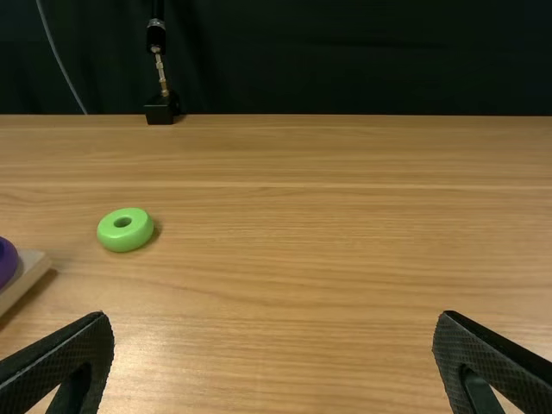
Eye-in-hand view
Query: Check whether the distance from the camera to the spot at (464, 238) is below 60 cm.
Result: yes
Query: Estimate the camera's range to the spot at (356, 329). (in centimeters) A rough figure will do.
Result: 25 cm
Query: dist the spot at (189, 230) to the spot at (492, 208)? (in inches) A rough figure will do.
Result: 13 in
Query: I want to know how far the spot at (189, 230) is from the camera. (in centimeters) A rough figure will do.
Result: 35 cm
